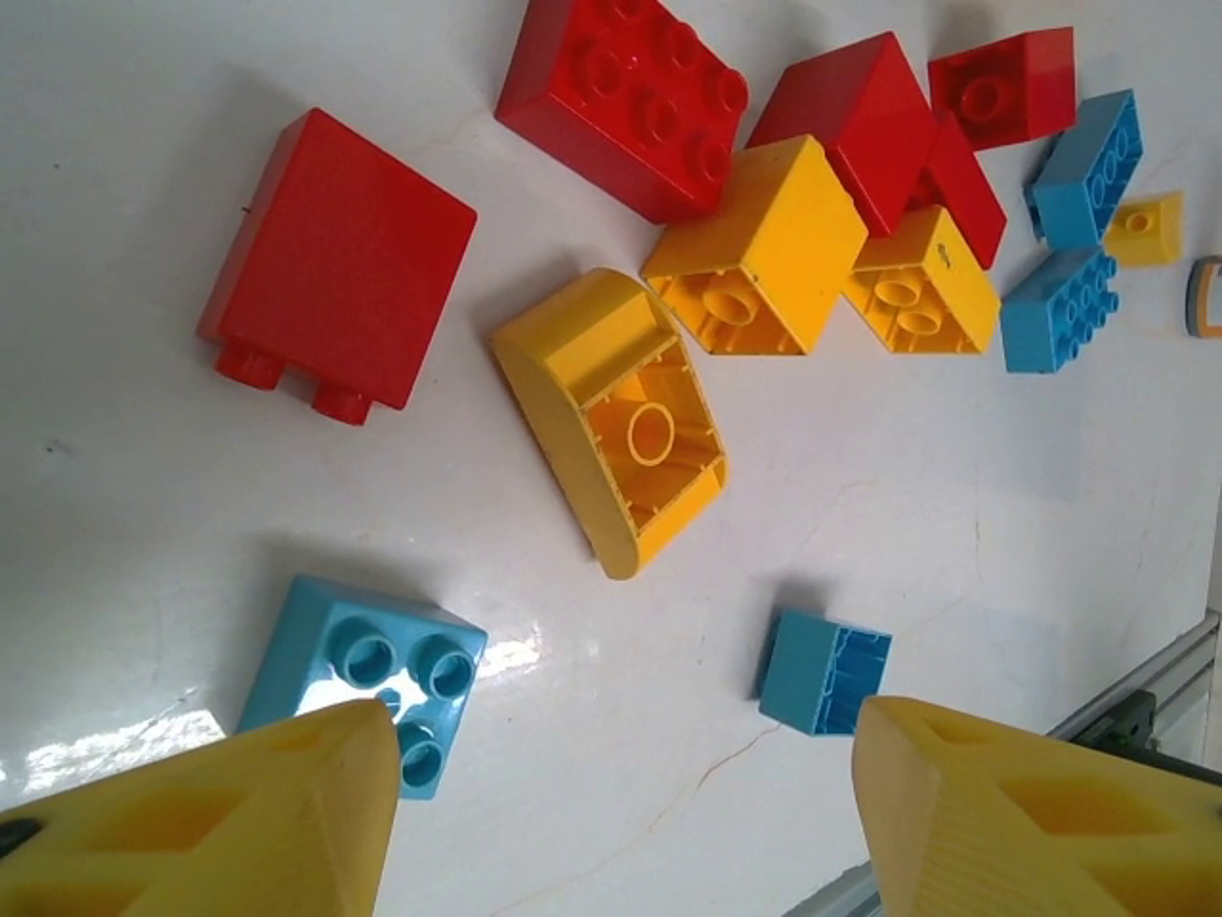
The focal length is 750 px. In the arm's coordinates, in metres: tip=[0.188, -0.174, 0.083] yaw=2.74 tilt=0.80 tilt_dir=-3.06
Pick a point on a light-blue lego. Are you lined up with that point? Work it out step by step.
Light-blue lego: at (346, 644)
Where the gripper would land if it went straight down: (430, 636)
Offset right in the picture ≈ -0.015 m
Offset up in the picture ≈ 0.002 m
Picture right, in the arm's axes = (cos(yaw), sin(yaw)) = (cos(2.74), sin(2.74)) = (-0.920, 0.391)
Picture up, in the arm's axes = (-sin(yaw), cos(yaw)) = (-0.391, -0.920)
Move = offset right * picture right + offset up * picture up = -0.015 * (-0.920, 0.391) + 0.002 * (-0.391, -0.920) = (0.013, -0.008) m
Goal = tip + move = (0.188, -0.174) + (0.013, -0.008) = (0.201, -0.182) m
Distance to move = sqrt(0.013^2 + (-0.008)^2) = 0.015 m
Lined up (within 0.02 m)? 0.015 < 0.02, so yes
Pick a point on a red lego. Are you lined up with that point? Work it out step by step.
Red lego: at (340, 266)
Where the gripper would land if it went straight down: (430, 636)
Offset right in the picture ≈ -0.011 m
Offset up in the picture ≈ 0.063 m
Picture right, in the arm's axes = (cos(yaw), sin(yaw)) = (cos(2.74), sin(2.74)) = (-0.920, 0.391)
Picture up, in the arm's axes = (-sin(yaw), cos(yaw)) = (-0.391, -0.920)
Move = offset right * picture right + offset up * picture up = -0.011 * (-0.920, 0.391) + 0.063 * (-0.391, -0.920) = (-0.015, -0.062) m
Goal = tip + move = (0.188, -0.174) + (-0.015, -0.062) = (0.173, -0.236) m
Distance to move = sqrt((-0.015)^2 + (-0.062)^2) = 0.064 m
Lined up (within 0.02 m)? 0.064 >= 0.02, so no
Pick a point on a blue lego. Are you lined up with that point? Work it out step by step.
Blue lego: at (1079, 186)
Where the gripper would land if it went straight down: (430, 636)
Offset right in the picture ≈ 0.275 m
Offset up in the picture ≈ 0.114 m
Picture right, in the arm's axes = (cos(yaw), sin(yaw)) = (cos(2.74), sin(2.74)) = (-0.920, 0.391)
Picture up, in the arm's axes = (-sin(yaw), cos(yaw)) = (-0.391, -0.920)
Move = offset right * picture right + offset up * picture up = 0.275 * (-0.920, 0.391) + 0.114 * (-0.391, -0.920) = (-0.298, 0.003) m
Goal = tip + move = (0.188, -0.174) + (-0.298, 0.003) = (-0.110, -0.171) m
Distance to move = sqrt((-0.298)^2 + 0.003^2) = 0.298 m
Lined up (within 0.02 m)? 0.298 >= 0.02, so no
